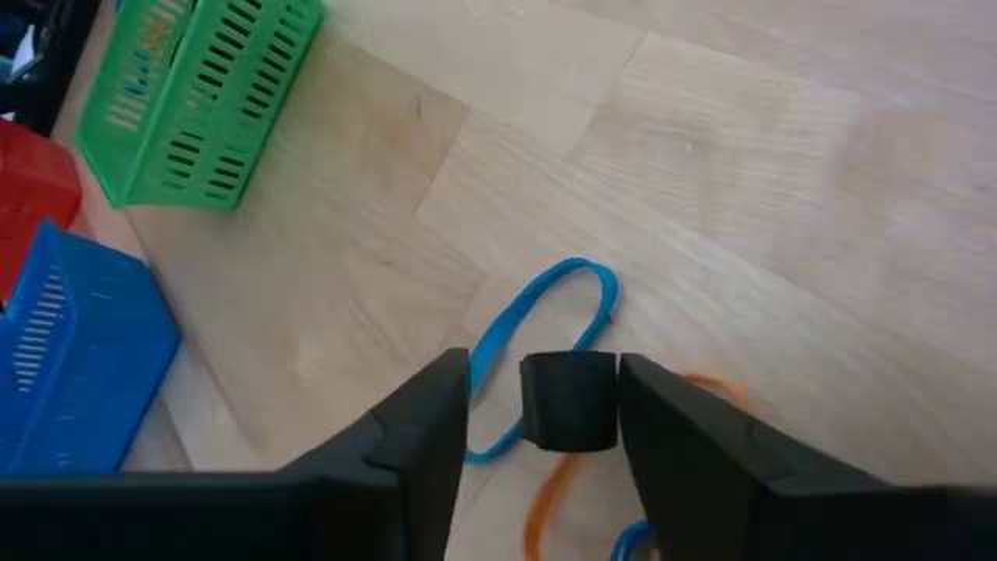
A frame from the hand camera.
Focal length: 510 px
**To reach the blue basket at column 88, row 326, which vertical direction in the picture must the green basket at column 203, row 59 travel?**
Down

**If the gripper were moved 5.6cm forward, would its fingertips pass beyond the blue basket at column 88, row 326?**
No

**For avoiding the green basket at column 203, row 59, which lateral direction is correct for the gripper?**
Right

**Tell me which way the blue basket at column 88, row 326 should move sideways to be centred in the frame.**
Right

